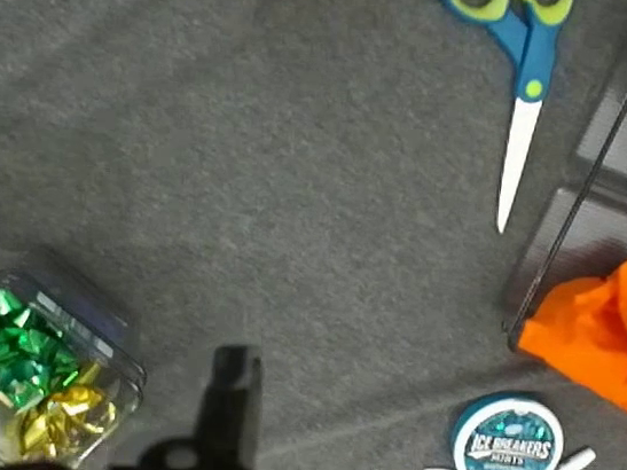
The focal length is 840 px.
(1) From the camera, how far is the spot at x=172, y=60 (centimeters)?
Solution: 50 centimeters.
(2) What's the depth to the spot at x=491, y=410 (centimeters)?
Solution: 57 centimeters or so.
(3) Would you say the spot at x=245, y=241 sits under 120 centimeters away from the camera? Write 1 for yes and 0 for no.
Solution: 1
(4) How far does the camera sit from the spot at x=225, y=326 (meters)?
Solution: Roughly 0.55 meters.
